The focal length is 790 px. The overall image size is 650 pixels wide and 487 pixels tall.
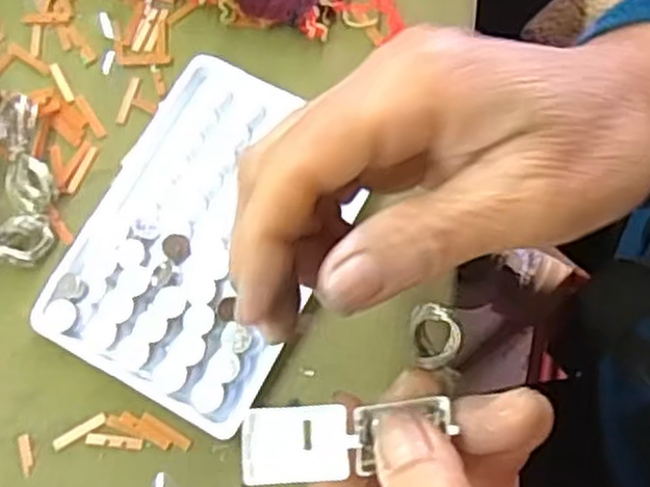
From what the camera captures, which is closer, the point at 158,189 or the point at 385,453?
the point at 385,453

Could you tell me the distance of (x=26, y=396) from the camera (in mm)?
308

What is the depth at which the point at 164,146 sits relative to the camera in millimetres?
330

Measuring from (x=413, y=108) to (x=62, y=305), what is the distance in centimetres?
18.0

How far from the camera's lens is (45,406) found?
306mm

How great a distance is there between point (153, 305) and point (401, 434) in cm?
13.4

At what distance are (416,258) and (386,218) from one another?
0.040ft

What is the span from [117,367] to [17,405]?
0.04 m

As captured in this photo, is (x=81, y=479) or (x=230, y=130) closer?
(x=81, y=479)

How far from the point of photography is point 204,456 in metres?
0.29

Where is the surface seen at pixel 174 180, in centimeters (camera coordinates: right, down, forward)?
(-6.1, -2.6, 32.4)

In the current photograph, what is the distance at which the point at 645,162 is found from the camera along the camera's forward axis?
203mm

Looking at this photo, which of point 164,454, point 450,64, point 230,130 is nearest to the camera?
point 450,64

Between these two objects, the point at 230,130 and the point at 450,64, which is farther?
the point at 230,130

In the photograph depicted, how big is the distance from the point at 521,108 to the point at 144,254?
0.567ft

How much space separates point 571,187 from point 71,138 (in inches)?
8.77

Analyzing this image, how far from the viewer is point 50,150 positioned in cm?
33.5

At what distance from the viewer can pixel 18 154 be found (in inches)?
12.84

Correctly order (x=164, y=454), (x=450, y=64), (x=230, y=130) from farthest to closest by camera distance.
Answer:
(x=230, y=130) > (x=164, y=454) > (x=450, y=64)

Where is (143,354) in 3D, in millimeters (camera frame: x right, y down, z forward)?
(-68, 42, 299)

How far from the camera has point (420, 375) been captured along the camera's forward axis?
0.22 meters

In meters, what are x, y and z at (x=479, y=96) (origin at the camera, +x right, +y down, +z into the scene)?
(0.037, -0.035, 0.189)

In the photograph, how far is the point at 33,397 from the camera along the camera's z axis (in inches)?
12.12
